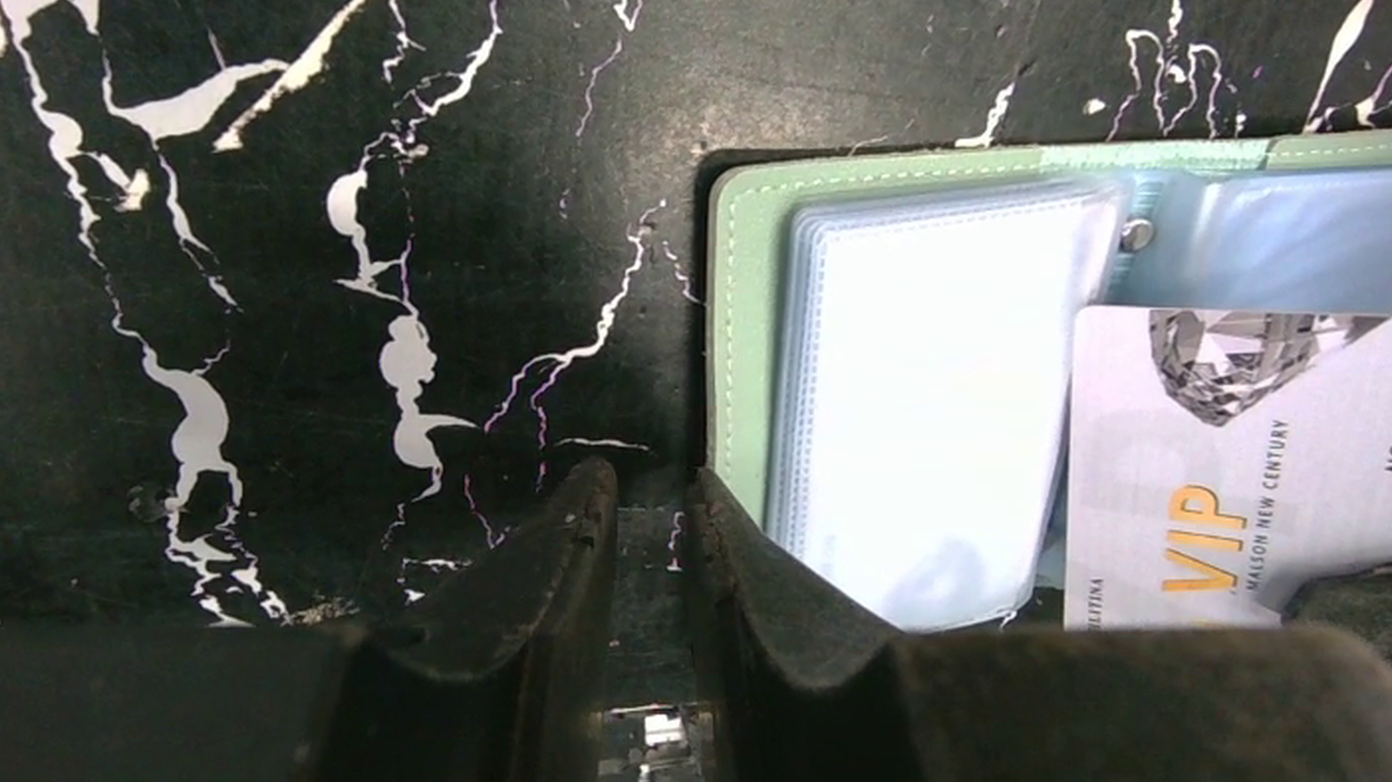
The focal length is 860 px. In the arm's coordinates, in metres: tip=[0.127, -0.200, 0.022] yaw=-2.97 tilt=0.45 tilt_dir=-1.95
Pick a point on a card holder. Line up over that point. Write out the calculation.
Card holder: at (940, 282)
Spot straight below the gripper: (634, 456)
Gap right in the picture ≈ 0.049 m
Gap up in the picture ≈ 0.034 m
Picture right, in the arm's axes = (cos(yaw), sin(yaw)) = (cos(-2.97), sin(-2.97)) = (-0.985, -0.171)
Picture up, in the arm's axes = (-sin(yaw), cos(yaw)) = (0.171, -0.985)
Move = gap right × picture right + gap up × picture up = 0.049 × (-0.985, -0.171) + 0.034 × (0.171, -0.985) = (-0.042, -0.042) m
Goal = tip + move = (0.127, -0.200) + (-0.042, -0.042) = (0.085, -0.242) m
Length of the move = √((-0.042)² + (-0.042)²) = 0.059 m
Lined up to begin with (within 0.02 m)? 0.059 ≥ 0.02, so no
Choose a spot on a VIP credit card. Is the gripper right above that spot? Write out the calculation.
VIP credit card: at (1261, 421)
Spot straight below the gripper: (634, 456)
Gap right in the picture ≈ 0.102 m
Gap up in the picture ≈ 0.012 m
Picture right, in the arm's axes = (cos(yaw), sin(yaw)) = (cos(-2.97), sin(-2.97)) = (-0.985, -0.171)
Picture up, in the arm's axes = (-sin(yaw), cos(yaw)) = (0.171, -0.985)
Move = gap right × picture right + gap up × picture up = 0.102 × (-0.985, -0.171) + 0.012 × (0.171, -0.985) = (-0.098, -0.029) m
Goal = tip + move = (0.127, -0.200) + (-0.098, -0.029) = (0.029, -0.229) m
Length of the move = √((-0.098)² + (-0.029)²) = 0.102 m
Lined up (within 0.02 m)? 0.102 ≥ 0.02, so no
